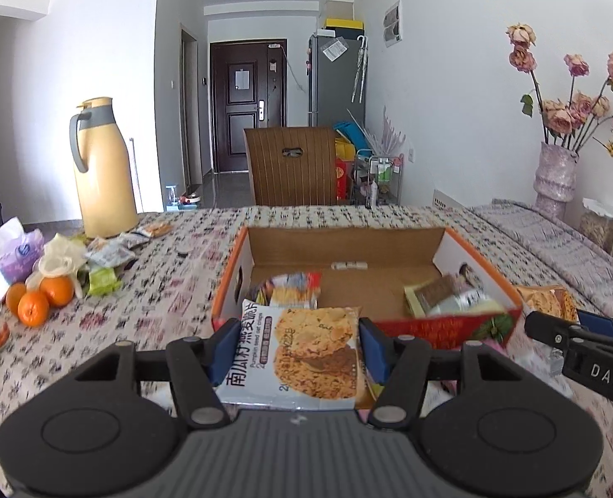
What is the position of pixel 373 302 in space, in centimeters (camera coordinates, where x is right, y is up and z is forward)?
(8.9, -7.1, 40.8)

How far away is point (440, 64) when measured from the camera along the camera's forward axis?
4.537 feet

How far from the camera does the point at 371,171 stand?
2.095m

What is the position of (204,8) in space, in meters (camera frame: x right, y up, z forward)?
(-1.451, 3.460, 3.318)

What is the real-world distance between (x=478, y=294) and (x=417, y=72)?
6.230 feet

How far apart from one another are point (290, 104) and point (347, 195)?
2973 mm

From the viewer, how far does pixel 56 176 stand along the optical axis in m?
2.360

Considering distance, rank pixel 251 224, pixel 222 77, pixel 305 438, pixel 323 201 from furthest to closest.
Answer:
1. pixel 222 77
2. pixel 323 201
3. pixel 251 224
4. pixel 305 438

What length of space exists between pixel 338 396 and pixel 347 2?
13.370ft

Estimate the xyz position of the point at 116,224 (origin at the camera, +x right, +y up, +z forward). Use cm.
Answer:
(-41.4, 5.4, 59.2)

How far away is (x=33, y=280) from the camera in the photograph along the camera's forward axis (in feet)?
1.070

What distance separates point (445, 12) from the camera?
119.2cm

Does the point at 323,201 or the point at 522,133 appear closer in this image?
the point at 522,133

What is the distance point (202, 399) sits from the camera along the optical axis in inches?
2.52

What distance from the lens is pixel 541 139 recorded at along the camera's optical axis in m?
0.797

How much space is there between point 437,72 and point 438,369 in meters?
1.839

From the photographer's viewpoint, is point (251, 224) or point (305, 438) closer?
point (305, 438)

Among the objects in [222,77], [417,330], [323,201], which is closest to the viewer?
[417,330]

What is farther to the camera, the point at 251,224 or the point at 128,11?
the point at 128,11

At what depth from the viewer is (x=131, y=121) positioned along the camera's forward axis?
229.3 cm

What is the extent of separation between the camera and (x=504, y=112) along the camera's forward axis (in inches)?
38.38

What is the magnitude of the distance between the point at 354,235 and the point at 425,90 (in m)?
1.612

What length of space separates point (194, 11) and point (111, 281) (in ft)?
13.808
